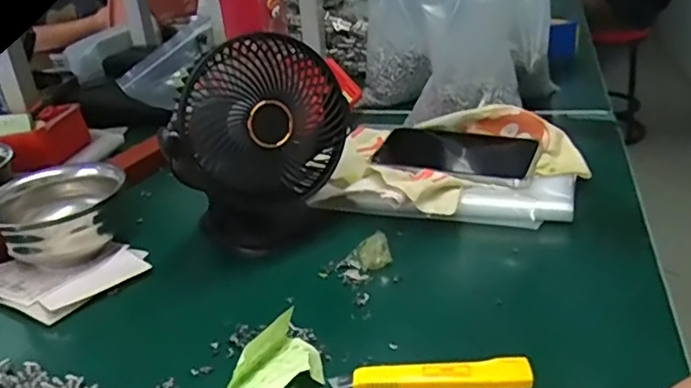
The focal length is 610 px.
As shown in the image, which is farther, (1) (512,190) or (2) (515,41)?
(2) (515,41)

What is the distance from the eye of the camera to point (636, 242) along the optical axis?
0.54 m

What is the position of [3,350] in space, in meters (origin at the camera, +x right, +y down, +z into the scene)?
(-0.309, 0.141, 0.551)

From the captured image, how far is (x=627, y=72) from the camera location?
7.343 feet

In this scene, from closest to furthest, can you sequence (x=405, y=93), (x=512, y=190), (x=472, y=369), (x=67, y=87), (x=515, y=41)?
(x=472, y=369)
(x=512, y=190)
(x=515, y=41)
(x=405, y=93)
(x=67, y=87)

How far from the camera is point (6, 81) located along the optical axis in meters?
0.81

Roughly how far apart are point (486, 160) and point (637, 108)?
190.5 cm

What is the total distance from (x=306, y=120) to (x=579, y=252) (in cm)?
27.3

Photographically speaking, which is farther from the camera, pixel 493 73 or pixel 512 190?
pixel 493 73

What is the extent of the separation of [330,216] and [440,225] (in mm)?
111

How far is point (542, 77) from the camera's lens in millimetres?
825

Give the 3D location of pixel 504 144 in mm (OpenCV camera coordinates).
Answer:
(169, -52, 650)

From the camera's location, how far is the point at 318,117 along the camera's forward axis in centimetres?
56.4

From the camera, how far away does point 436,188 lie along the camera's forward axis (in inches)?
21.81

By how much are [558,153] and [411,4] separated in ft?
0.97

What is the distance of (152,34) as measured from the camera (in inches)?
42.37

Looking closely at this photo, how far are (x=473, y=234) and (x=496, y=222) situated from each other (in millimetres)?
23

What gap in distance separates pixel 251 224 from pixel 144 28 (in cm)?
66.0

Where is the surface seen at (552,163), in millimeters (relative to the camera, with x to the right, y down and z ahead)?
(204, -30, 601)

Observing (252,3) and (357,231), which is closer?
(357,231)

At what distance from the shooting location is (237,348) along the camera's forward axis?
0.45m

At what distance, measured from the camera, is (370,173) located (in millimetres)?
585

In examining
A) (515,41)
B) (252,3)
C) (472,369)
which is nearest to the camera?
(472,369)
